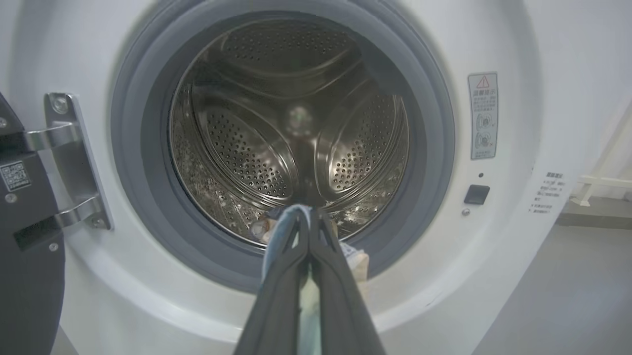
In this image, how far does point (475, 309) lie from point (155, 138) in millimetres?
347

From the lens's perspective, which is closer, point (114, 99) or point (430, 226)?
point (114, 99)

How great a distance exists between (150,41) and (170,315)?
0.268 meters

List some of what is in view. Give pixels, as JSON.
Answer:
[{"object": "black washing machine door", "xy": [24, 275]}]

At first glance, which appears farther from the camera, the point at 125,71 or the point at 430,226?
the point at 430,226

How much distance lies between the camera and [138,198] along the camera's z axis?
0.196 metres

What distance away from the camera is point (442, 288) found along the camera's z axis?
24.9cm

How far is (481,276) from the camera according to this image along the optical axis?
23.6 cm

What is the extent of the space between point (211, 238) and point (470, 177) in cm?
25.8

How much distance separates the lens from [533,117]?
17.1 cm

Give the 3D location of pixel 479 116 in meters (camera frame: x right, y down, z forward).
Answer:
(0.125, -0.041, 0.182)

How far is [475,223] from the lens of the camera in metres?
0.217

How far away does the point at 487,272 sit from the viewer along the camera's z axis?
0.234 meters

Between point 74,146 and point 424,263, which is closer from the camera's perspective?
point 74,146

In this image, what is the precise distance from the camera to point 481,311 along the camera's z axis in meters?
0.244

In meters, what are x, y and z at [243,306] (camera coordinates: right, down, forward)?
(-0.081, 0.152, 0.264)

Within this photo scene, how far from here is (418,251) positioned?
0.239 m
